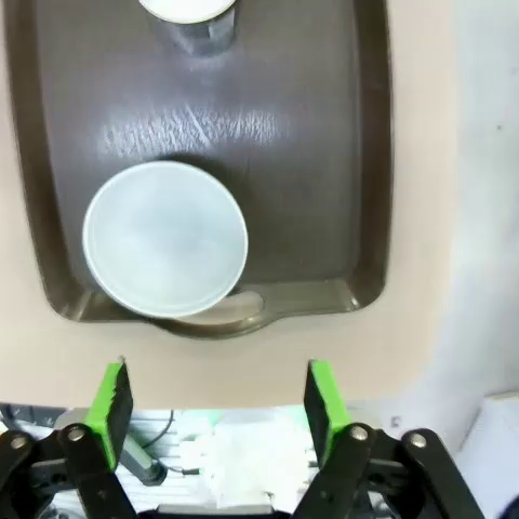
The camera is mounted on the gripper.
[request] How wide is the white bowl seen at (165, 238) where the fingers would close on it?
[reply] ~11.8 centimeters
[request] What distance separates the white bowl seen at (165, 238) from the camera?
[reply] ~30.9 centimeters
